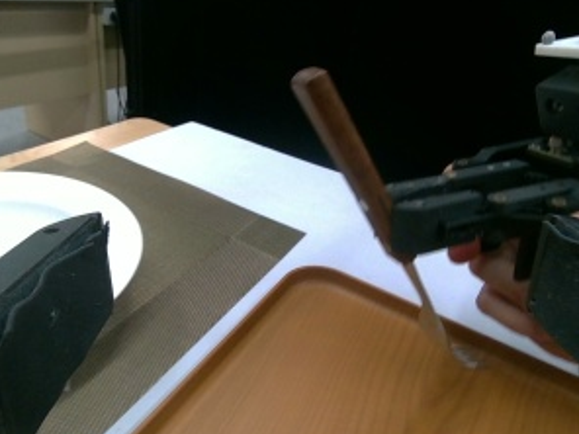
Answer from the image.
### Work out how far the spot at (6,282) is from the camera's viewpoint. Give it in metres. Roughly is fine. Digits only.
0.06

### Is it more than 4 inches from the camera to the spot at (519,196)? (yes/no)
yes

